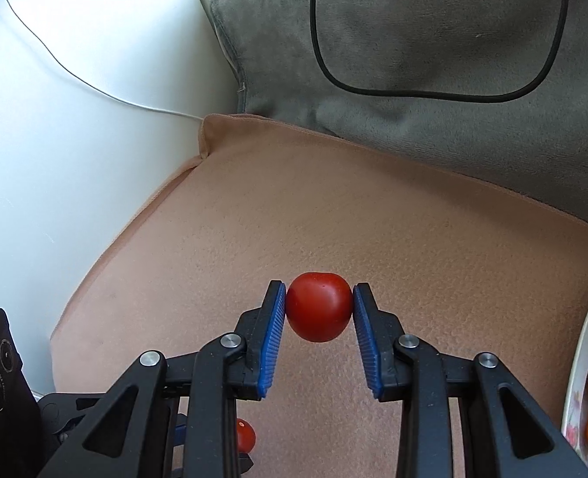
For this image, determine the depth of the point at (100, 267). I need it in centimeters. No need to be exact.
29 cm
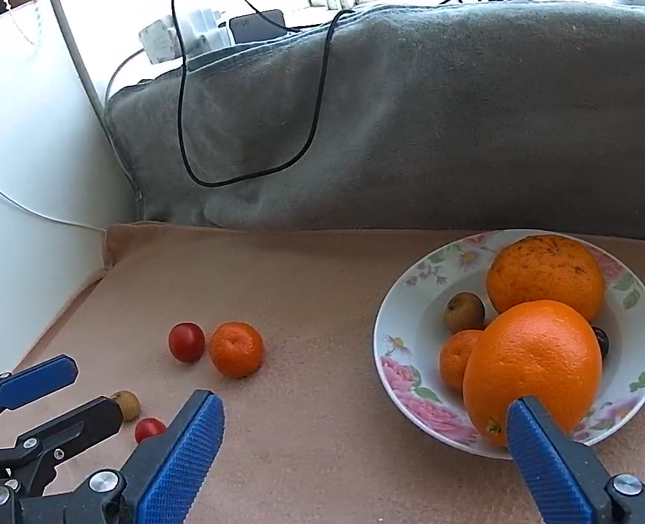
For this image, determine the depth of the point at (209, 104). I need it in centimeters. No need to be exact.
35 cm
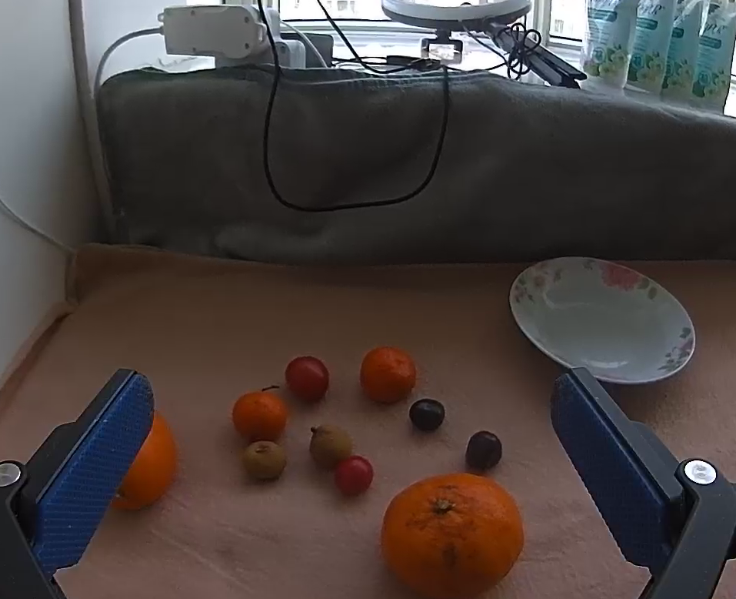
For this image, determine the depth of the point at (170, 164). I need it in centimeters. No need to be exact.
42 cm
